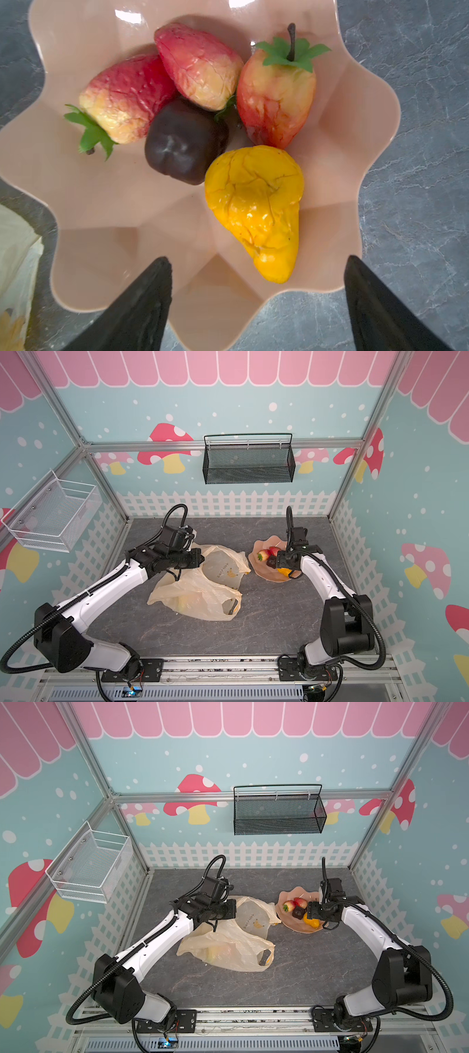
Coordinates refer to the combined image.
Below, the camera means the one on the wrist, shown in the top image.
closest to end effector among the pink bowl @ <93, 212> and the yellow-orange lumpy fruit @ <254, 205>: The yellow-orange lumpy fruit.
